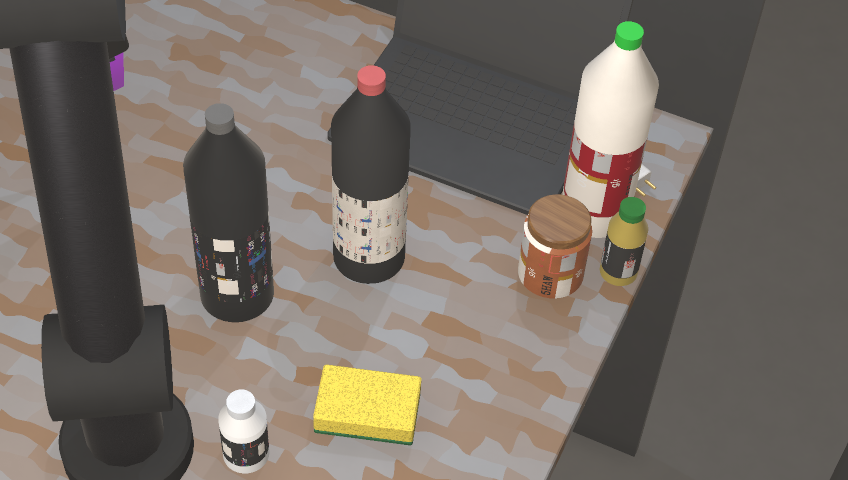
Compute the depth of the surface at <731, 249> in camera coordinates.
approx. 310 cm
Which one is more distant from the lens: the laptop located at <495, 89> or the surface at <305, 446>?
the laptop located at <495, 89>
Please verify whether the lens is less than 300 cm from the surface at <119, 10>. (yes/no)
yes
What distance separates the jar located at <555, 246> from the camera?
approx. 175 cm
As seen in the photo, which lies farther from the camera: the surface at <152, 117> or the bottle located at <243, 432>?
the surface at <152, 117>
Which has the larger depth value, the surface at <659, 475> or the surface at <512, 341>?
the surface at <659, 475>
